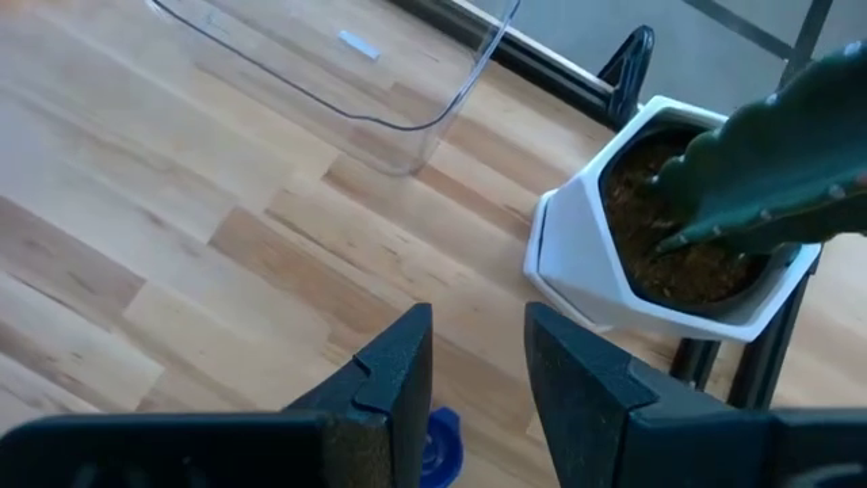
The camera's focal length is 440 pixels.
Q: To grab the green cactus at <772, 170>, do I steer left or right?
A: Right
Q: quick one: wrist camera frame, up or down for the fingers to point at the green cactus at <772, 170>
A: Up
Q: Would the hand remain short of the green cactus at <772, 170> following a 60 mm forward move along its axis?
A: Yes
